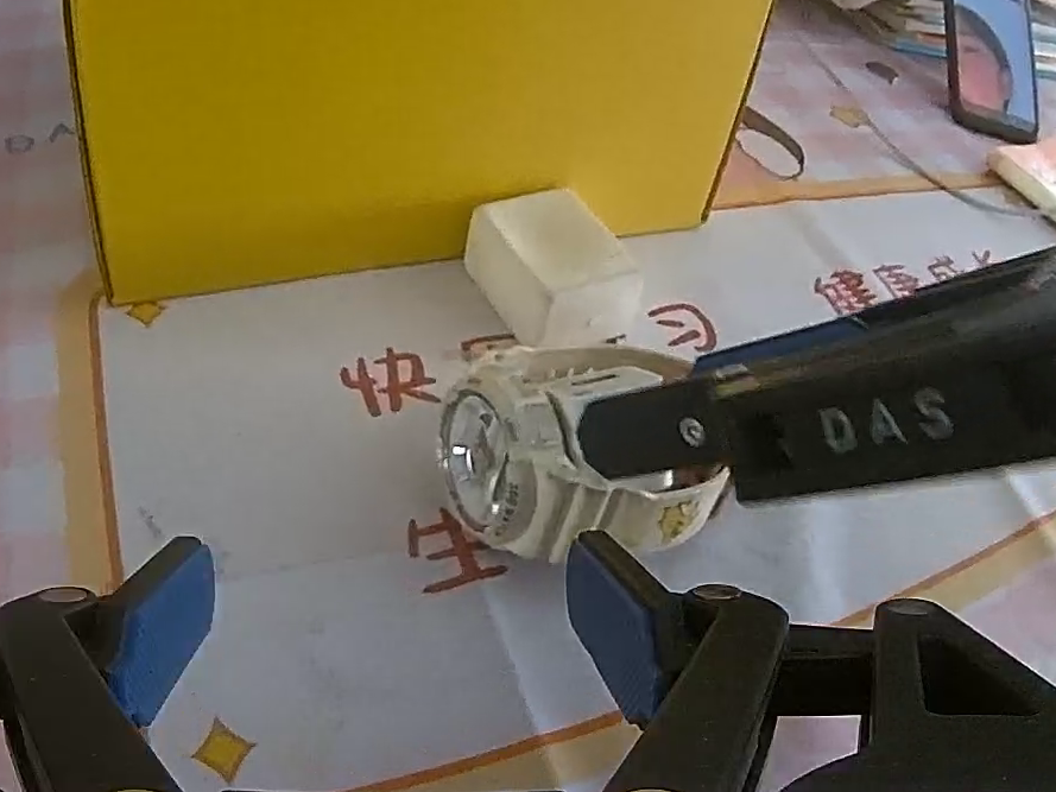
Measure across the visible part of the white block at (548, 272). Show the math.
Physical span: about 4.8 cm
Edges: (495, 310), (608, 230)
Span in the image = sqrt((608 - 495)^2 + (310 - 230)^2) = 138 px
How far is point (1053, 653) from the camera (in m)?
0.212
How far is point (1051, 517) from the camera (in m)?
0.251
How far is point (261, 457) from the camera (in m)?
0.252
